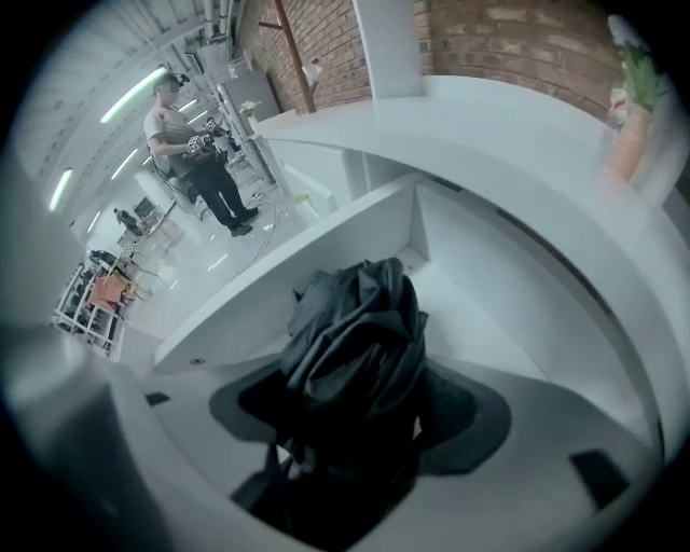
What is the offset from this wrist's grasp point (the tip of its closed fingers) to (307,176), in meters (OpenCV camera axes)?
(-0.056, -0.204, 0.119)

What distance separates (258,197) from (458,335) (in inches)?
95.61

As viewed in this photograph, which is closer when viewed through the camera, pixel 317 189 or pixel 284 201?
pixel 317 189

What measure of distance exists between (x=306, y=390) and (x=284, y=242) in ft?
4.448

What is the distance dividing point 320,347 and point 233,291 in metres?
0.070

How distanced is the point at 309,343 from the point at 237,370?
38mm

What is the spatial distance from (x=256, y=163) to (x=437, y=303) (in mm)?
2662

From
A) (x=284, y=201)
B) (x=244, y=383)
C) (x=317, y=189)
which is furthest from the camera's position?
(x=284, y=201)

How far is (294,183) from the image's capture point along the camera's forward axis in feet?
1.098

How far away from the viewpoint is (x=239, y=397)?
56mm

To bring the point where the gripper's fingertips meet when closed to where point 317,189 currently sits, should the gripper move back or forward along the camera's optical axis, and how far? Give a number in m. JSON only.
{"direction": "forward", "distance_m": 0.111}

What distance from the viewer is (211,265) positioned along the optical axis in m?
1.341

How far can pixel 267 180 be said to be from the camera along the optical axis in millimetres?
2074

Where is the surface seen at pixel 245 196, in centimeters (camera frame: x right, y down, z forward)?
(-145.9, -109.9, 195.3)

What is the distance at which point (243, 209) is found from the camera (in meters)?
1.498

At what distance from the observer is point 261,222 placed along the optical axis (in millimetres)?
1532

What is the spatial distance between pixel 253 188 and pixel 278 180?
0.884 meters

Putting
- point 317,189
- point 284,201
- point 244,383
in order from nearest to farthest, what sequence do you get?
1. point 244,383
2. point 317,189
3. point 284,201

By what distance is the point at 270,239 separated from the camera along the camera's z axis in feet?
4.402

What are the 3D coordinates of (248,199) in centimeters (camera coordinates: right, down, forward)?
(-134.7, -100.3, 188.5)

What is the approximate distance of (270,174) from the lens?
2.001 m

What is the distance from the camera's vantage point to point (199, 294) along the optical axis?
46.22 inches

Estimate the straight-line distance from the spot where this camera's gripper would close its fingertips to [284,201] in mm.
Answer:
1938

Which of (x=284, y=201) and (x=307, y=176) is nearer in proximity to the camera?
(x=307, y=176)

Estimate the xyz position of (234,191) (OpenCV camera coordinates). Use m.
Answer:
(-1.153, -0.841, 1.347)
